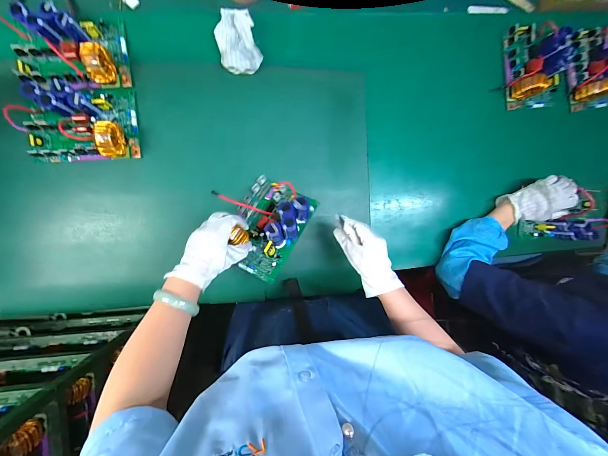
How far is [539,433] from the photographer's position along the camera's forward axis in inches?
8.09

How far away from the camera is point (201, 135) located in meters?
0.590

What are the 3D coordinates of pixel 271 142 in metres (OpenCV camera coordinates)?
(-0.072, -0.187, 0.594)

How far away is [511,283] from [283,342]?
45.5 centimetres

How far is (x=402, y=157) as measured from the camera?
2.162ft

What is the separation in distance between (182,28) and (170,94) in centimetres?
13.8

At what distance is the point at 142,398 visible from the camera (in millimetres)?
329

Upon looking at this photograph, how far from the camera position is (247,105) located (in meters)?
0.588

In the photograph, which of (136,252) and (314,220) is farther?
(314,220)

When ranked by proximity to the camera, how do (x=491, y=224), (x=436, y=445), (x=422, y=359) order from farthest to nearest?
(x=491, y=224) → (x=422, y=359) → (x=436, y=445)

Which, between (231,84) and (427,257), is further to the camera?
(427,257)

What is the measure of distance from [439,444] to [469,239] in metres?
0.489

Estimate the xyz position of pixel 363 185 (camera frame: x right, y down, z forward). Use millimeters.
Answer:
(140, -100, 638)

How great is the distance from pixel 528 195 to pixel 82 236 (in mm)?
974

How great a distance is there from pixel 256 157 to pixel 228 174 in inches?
2.87

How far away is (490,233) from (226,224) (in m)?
0.565

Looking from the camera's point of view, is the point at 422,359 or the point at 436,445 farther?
the point at 422,359

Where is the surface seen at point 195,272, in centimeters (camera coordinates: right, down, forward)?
(-17.2, 7.1, 43.2)

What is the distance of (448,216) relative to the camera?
67.3cm

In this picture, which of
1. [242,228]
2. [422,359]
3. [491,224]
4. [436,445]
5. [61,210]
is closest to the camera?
[436,445]

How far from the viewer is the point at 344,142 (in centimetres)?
60.4

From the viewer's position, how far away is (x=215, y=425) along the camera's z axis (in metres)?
0.262

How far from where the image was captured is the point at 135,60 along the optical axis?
559mm
